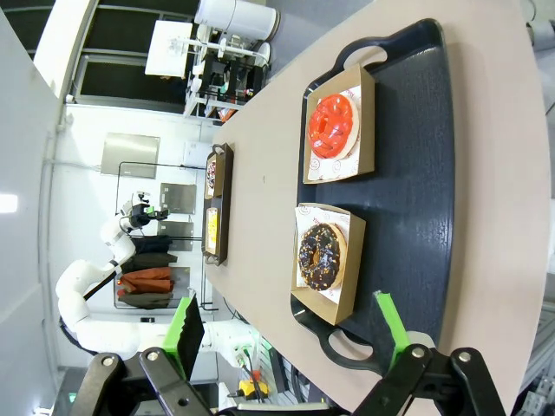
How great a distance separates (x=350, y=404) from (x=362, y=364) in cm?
10.7

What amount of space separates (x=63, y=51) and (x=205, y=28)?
2.153 metres

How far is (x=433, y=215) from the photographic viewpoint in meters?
0.293

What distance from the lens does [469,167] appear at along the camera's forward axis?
0.849ft

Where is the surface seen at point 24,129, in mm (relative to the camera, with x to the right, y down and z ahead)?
(-2772, -932, 2546)

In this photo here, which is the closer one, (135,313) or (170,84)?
(135,313)

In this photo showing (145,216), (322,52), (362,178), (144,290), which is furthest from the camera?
(144,290)

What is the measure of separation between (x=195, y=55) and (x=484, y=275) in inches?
151.59

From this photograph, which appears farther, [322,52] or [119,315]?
[119,315]

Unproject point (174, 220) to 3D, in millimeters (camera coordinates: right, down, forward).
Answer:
(-1474, 80, 4305)

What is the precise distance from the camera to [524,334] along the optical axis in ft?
0.633

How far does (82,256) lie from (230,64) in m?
3.143

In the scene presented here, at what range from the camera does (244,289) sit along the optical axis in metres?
0.801

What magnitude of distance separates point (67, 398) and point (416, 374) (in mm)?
4729

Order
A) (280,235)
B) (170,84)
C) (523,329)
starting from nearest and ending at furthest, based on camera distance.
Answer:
1. (523,329)
2. (280,235)
3. (170,84)

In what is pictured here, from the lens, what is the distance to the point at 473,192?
256 mm

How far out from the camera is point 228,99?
330.5 cm

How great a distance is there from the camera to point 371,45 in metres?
0.347

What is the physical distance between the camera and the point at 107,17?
3.939 meters

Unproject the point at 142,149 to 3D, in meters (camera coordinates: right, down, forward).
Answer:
(-1.945, -0.936, 4.158)

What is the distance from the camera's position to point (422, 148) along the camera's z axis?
12.09 inches

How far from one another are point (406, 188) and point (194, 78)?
3285 millimetres
